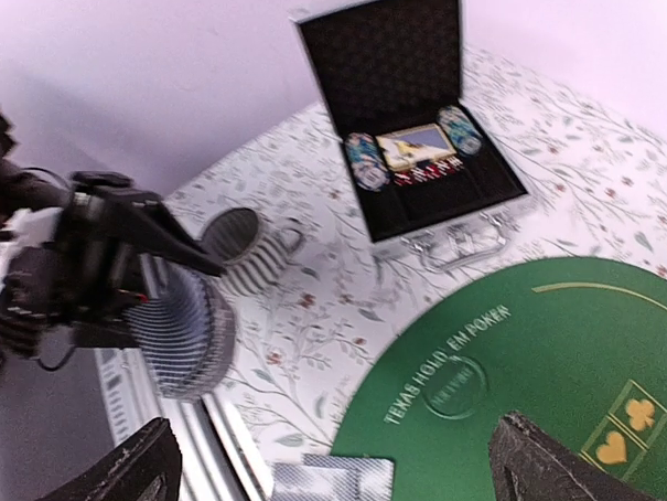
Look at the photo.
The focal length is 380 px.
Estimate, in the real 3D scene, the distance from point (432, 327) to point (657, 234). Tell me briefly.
About 311 millimeters.
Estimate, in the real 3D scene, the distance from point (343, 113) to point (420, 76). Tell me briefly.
About 120 millimeters.
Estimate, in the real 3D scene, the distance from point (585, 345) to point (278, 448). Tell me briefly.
About 321 millimeters.
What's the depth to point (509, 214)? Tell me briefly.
About 402 millimeters from the camera.
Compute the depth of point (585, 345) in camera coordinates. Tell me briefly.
The depth is 305 millimeters.
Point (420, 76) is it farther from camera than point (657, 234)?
yes
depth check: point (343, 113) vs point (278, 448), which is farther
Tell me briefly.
Point (343, 113) lies farther out.
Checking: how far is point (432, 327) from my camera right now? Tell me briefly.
Estimated at 367 millimeters.
